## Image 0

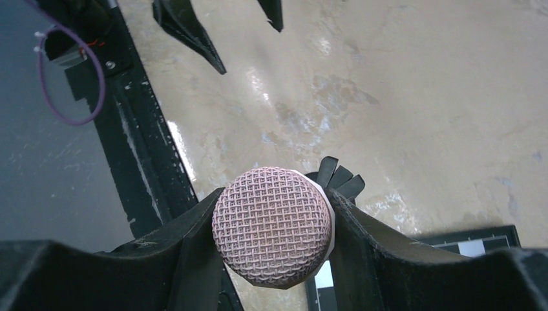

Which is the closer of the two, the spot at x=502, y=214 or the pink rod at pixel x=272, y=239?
the pink rod at pixel x=272, y=239
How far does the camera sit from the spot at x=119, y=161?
around 18.2 inches
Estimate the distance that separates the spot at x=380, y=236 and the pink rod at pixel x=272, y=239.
around 1.6 inches
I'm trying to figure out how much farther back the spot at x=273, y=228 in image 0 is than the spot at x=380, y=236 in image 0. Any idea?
around 0.9 inches
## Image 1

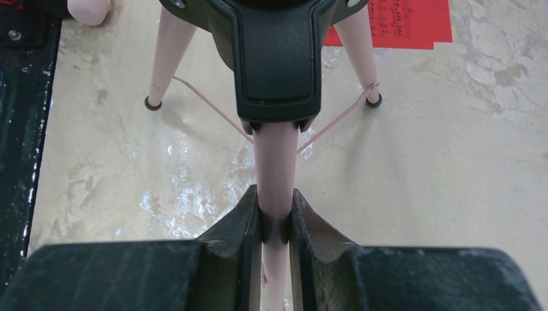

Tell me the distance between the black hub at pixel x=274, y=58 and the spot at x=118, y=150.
around 13.8 inches
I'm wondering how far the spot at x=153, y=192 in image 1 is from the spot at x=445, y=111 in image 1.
around 15.3 inches
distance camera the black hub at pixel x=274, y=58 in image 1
around 3.1 inches
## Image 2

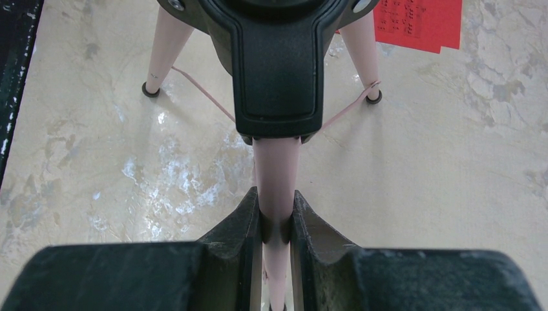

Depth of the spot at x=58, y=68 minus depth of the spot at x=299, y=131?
around 10.4 inches
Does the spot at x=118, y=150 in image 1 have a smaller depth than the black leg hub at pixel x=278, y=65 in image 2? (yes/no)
no
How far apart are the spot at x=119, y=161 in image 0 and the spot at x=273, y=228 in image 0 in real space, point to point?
around 17.4 inches
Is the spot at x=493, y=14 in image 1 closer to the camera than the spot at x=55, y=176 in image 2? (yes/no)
no
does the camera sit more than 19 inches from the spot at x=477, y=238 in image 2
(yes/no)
no
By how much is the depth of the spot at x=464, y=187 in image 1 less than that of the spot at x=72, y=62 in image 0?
6.1 inches
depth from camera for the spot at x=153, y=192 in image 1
around 13.7 inches
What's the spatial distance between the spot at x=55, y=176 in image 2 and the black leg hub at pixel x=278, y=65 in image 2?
around 14.3 inches
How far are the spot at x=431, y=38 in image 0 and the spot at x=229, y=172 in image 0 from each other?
around 16.5 inches
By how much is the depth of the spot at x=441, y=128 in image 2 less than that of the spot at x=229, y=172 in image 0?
3.7 inches
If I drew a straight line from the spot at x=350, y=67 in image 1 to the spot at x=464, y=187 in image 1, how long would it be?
around 8.3 inches
